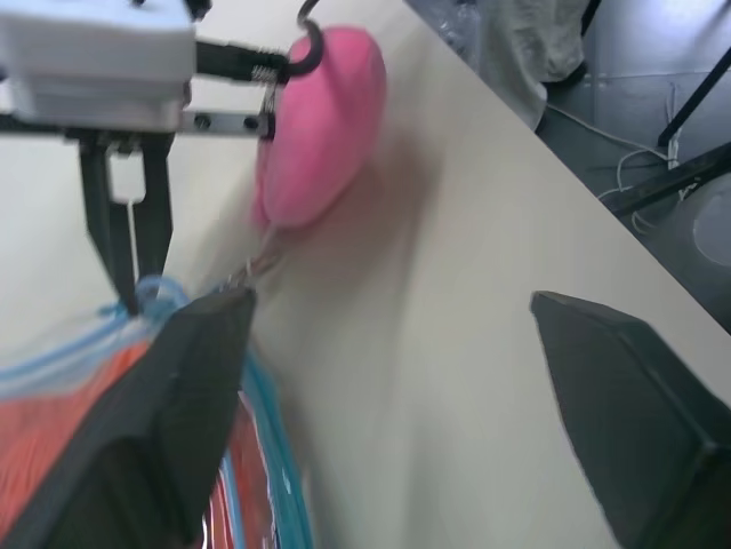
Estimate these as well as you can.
**Question:** The point at 637,332 and the point at 681,129: which one is nearer to the camera? Tell me briefly.
**Answer:** It's the point at 637,332.

**Question:** What distance is the point at 559,342 from the camera at in cm? Tell me briefly.
**Answer:** It's about 8.9cm away.

**Question:** How far into the scene is the point at 190,507, counting from the camera in cm? Tell me briefly.
**Answer:** I'd estimate 6.8cm.

**Question:** Give me the depth of the point at 703,167. Give it in cm. Tell me briefly.
**Answer:** Estimated at 91.4cm.

**Question:** Taking 8cm as the threshold, is the point at 644,384 beyond it from the camera? Return a boolean.
**Answer:** false

**Question:** Work out how far the point at 681,129 is from the point at 559,342. Give it in cm. Tell me briefly.
**Answer:** Roughly 121.0cm in a straight line.

**Question:** The point at 648,361 — depth in cm? Tell me briefly.
**Answer:** Around 6.5cm.

**Question:** Please determine how far apart the point at 703,167 and the point at 637,332 are. Give it in cm. Tell me briefly.
**Answer:** Around 109.0cm.

